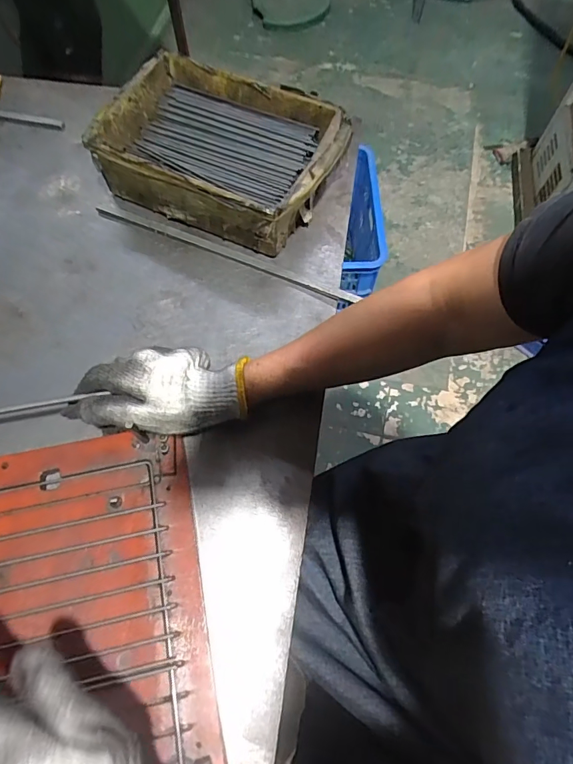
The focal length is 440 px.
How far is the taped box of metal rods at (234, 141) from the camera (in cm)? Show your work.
Edges: (96, 114), (316, 197)
True size ~ 27.5 cm
Size in the image = sqrt((316 - 96)**2 + (197 - 114)**2) = 235 px
Distance = focal length * true size / size in the image = 440 * 27.5 / 235 = 51.5 cm
